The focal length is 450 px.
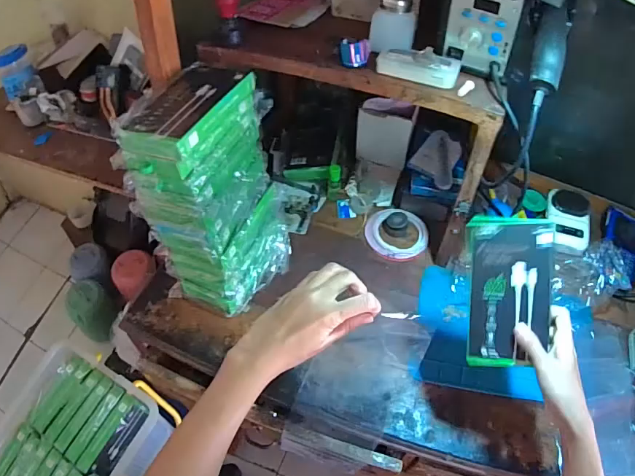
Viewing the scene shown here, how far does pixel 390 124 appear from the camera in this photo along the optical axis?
0.898m

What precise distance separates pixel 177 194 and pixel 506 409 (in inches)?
20.20

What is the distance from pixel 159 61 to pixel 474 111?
1.240 ft

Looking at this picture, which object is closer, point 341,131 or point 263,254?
point 263,254

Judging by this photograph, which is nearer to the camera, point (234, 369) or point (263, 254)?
point (234, 369)

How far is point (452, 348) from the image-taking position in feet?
1.956

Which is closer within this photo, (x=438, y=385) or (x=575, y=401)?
(x=575, y=401)

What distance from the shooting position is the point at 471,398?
57.1 cm

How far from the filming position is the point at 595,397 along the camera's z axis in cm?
53.6

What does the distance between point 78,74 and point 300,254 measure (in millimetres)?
678

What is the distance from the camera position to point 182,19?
0.549 meters

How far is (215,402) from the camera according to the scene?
37.6 centimetres

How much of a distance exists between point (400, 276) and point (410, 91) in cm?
32.7

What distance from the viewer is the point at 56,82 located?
33.81 inches

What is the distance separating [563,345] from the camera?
395 mm

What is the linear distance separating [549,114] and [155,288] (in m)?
0.895

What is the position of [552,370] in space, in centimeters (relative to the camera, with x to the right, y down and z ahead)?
(22.9, 13.0, 38.2)

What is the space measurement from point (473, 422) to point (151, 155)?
0.527 metres

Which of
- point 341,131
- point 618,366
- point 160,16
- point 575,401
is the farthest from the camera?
point 341,131

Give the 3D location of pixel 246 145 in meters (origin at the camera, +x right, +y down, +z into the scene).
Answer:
(-0.093, -0.120, 0.572)

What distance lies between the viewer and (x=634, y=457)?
469 millimetres

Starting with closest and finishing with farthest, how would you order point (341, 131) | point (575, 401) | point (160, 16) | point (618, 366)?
point (575, 401), point (160, 16), point (618, 366), point (341, 131)

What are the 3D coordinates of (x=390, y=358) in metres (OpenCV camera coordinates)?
(0.099, 0.166, 0.595)
